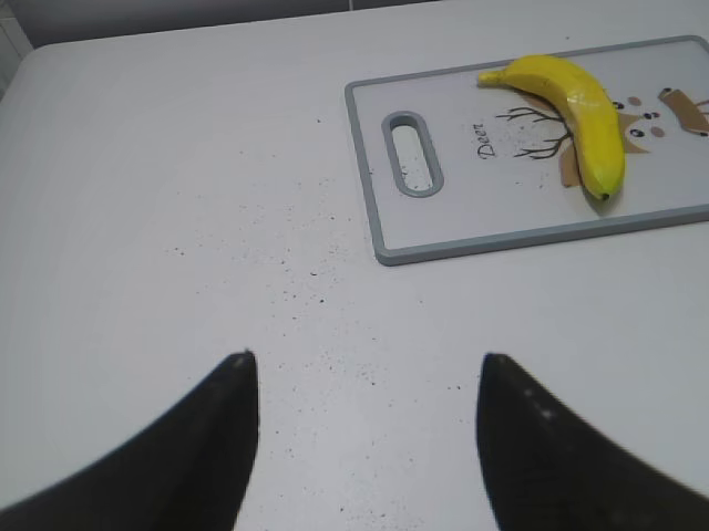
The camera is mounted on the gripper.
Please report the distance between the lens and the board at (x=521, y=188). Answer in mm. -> Roughly 438 millimetres from the viewpoint.
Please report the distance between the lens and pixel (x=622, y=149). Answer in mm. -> Roughly 416 millimetres from the viewpoint.
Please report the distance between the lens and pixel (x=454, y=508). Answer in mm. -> Roughly 302 millimetres from the viewpoint.
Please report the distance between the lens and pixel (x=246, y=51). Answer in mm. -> Roughly 596 millimetres from the viewpoint.
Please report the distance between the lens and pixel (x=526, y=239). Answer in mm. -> Roughly 407 millimetres from the viewpoint.
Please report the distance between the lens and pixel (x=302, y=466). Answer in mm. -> Roughly 321 millimetres from the viewpoint.
